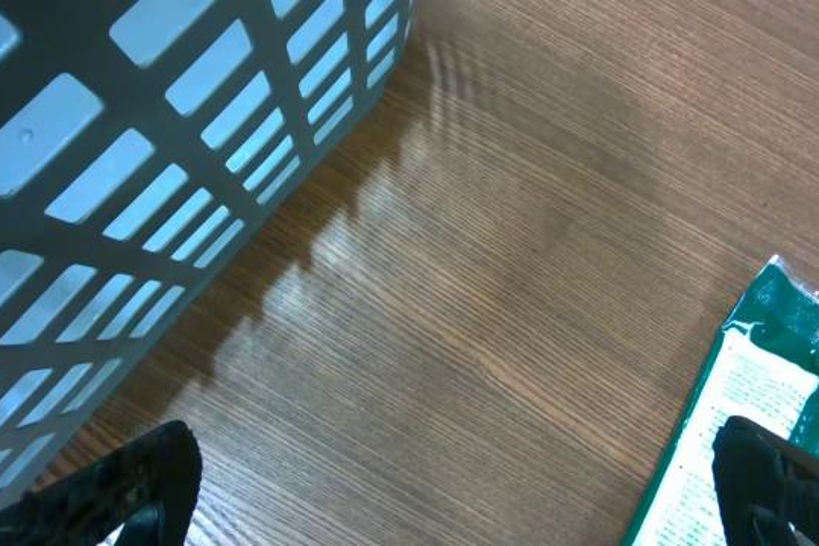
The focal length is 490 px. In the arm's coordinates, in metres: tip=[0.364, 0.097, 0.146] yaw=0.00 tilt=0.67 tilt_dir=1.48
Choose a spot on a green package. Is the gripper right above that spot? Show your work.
Green package: pixel (801, 372)
Where the gripper would land: (434, 405)
Offset right in the picture ≈ 0.193 m
Offset up in the picture ≈ 0.018 m
Picture right, in the arm's axes = (cos(yaw), sin(yaw)) = (cos(0.00), sin(0.00)) = (1.000, 0.000)
Picture up, in the arm's axes = (-sin(yaw), cos(yaw)) = (0.000, 1.000)
Move = offset right · picture right + offset up · picture up = 0.193 · (1.000, 0.000) + 0.018 · (0.000, 1.000) = (0.193, 0.018) m
New position = tip + move = (0.364, 0.097) + (0.193, 0.018) = (0.557, 0.115) m
Length of the move = √(0.193² + 0.018²) = 0.194 m
Lined up (within 0.02 m)? 0.194 ≥ 0.02, so no
